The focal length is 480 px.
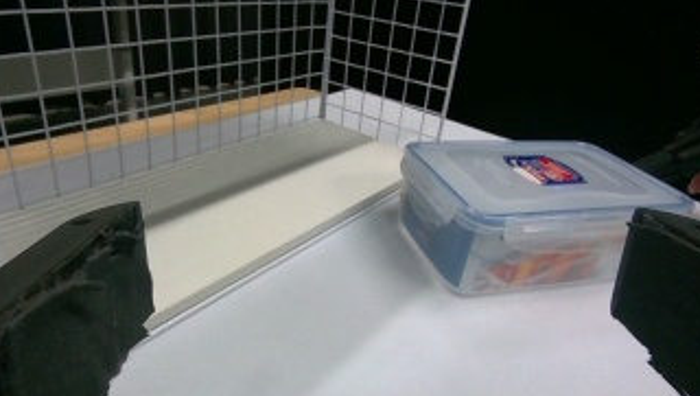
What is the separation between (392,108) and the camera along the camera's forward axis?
67.5cm

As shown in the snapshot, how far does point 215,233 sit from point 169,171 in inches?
4.19

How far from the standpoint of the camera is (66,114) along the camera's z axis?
0.462 metres

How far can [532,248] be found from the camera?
31.2 centimetres

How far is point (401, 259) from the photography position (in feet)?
1.175

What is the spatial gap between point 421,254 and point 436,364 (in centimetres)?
10.9

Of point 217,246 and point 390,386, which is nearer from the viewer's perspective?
point 390,386

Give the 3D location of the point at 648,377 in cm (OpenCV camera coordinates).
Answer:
(17.5, 10.5, 28.0)

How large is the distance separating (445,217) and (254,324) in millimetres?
142

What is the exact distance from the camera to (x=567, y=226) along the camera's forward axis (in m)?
0.308

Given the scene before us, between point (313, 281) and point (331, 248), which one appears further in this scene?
point (331, 248)

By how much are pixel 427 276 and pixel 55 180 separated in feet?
0.944

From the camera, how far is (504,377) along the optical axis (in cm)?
26.6

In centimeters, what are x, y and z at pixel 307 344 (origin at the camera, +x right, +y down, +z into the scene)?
(-2.5, 8.4, 27.0)

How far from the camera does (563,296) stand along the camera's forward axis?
0.340 metres

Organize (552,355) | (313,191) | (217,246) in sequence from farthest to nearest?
(313,191) > (217,246) > (552,355)

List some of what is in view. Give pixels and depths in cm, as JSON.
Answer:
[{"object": "box", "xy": [532, 206], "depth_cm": 30.9}]

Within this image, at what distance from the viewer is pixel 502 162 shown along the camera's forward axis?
0.368 meters
